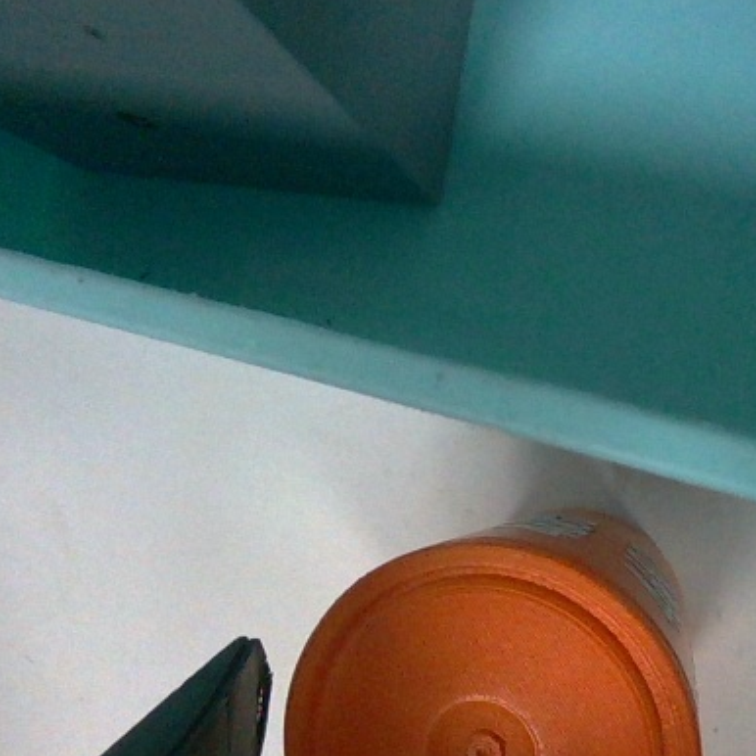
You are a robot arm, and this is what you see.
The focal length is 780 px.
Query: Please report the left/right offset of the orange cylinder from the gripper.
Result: 7mm to the left, approximately.
